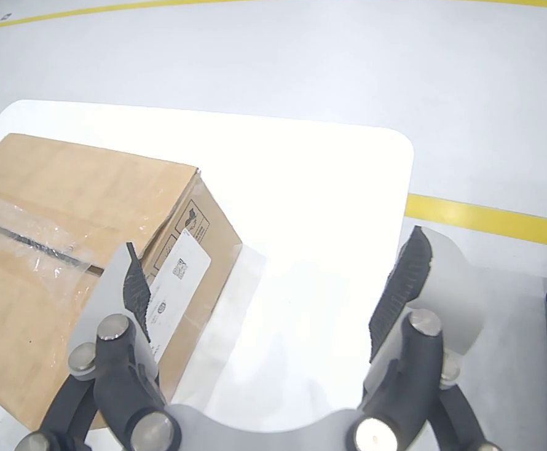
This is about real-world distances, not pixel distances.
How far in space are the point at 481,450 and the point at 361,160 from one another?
0.43 metres

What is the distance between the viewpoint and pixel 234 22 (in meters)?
1.93

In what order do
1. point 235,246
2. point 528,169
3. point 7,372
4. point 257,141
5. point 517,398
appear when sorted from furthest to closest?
point 528,169 > point 517,398 > point 257,141 > point 235,246 > point 7,372

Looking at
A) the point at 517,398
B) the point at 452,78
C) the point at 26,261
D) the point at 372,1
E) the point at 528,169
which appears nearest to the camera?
the point at 26,261

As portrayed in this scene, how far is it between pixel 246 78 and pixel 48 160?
4.882 feet

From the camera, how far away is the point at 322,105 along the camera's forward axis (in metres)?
1.43

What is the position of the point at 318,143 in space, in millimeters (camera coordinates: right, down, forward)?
(70, -134, 485)

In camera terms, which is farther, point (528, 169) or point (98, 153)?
point (528, 169)

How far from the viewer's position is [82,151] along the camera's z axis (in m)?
0.33

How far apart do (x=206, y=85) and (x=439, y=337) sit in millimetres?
1828

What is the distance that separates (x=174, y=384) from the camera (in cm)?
33.9

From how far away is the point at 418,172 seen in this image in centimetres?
116.1

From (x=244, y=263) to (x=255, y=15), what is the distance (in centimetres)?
209.4

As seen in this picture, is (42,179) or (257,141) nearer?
(42,179)

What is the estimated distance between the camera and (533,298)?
2.851 feet

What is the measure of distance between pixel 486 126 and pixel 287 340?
4.425ft

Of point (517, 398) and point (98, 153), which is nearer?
point (98, 153)

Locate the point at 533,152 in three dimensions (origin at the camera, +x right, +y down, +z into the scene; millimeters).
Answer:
(1023, -292, 1115)

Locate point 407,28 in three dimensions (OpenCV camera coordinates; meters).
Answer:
(0.740, -1.094, 1.609)

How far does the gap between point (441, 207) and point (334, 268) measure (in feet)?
2.88

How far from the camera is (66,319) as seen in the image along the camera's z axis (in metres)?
0.23

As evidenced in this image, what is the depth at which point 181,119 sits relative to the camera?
581 mm

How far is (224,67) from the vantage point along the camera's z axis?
67.28 inches
